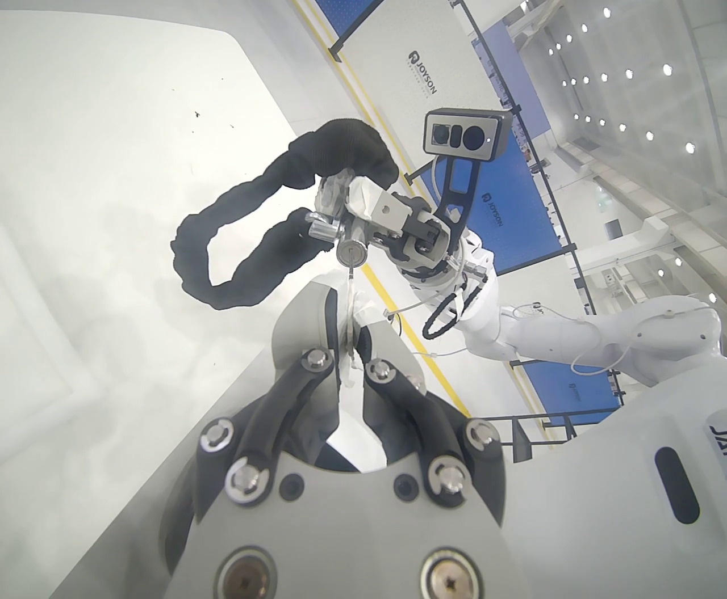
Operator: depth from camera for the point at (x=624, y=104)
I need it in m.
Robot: 3.82
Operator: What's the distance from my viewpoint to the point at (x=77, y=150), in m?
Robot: 0.32
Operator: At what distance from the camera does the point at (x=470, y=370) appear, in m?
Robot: 2.74
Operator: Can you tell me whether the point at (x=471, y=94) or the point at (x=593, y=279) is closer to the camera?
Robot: point at (x=471, y=94)
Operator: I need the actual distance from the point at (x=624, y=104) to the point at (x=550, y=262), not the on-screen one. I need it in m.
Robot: 3.56
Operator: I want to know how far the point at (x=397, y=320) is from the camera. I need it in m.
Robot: 1.97
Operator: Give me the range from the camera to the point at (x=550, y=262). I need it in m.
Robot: 2.91
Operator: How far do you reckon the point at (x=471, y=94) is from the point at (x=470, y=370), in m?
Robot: 2.60
